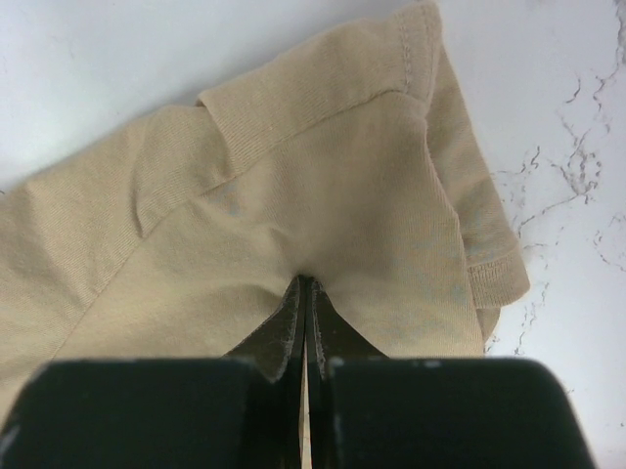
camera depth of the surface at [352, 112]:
120 millimetres
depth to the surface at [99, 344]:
163 millimetres
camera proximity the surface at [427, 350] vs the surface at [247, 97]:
the surface at [247, 97]
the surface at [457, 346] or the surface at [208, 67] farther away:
the surface at [457, 346]
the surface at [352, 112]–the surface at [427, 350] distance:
95 millimetres
